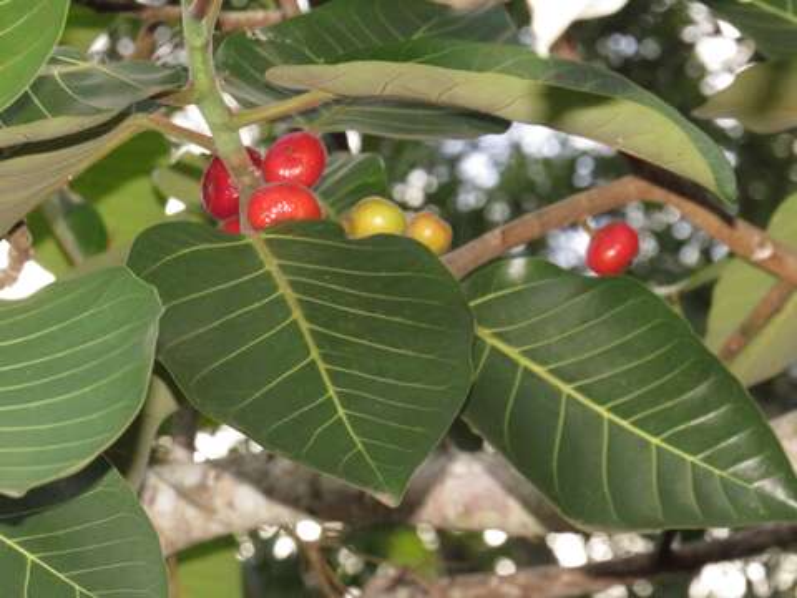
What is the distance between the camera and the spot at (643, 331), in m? Around 0.676 m
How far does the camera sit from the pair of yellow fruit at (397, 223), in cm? Around 68.4 cm
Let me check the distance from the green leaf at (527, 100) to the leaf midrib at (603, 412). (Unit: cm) Around 13.0 cm
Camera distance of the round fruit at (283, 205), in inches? Around 24.9 in
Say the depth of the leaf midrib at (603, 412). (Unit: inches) Around 26.5 in
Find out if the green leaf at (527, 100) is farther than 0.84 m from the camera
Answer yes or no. No
